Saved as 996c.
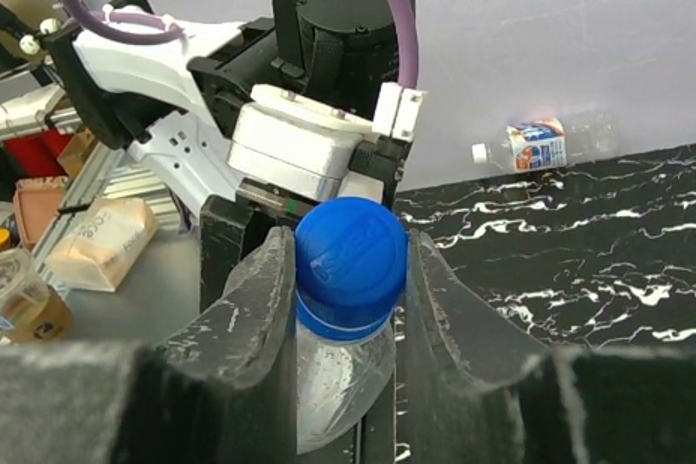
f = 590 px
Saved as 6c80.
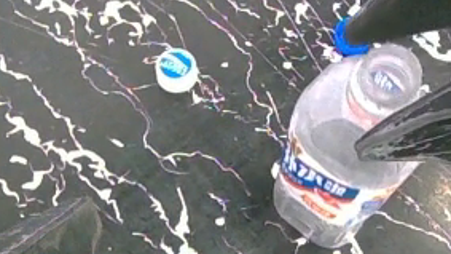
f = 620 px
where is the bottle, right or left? right
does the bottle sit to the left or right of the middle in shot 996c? right
